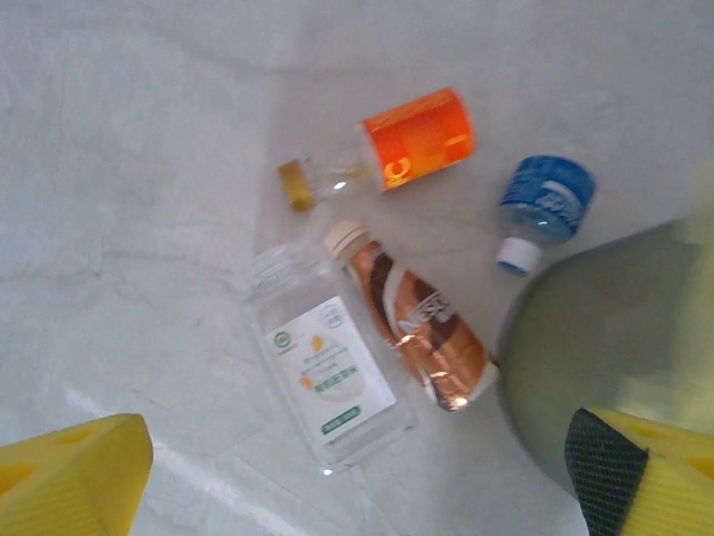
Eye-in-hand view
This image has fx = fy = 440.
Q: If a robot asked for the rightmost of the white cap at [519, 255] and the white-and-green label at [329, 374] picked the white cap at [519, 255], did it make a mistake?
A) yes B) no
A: B)
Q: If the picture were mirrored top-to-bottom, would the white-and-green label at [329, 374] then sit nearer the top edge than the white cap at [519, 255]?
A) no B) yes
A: B)
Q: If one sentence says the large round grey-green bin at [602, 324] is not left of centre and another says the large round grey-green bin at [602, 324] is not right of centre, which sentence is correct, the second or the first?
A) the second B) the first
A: B)
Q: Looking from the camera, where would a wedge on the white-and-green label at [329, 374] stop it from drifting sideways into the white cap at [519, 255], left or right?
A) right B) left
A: A)
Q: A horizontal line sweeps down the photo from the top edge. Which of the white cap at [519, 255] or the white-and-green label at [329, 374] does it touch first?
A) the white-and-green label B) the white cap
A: B)
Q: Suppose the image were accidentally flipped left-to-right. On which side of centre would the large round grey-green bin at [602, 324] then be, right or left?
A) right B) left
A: B)
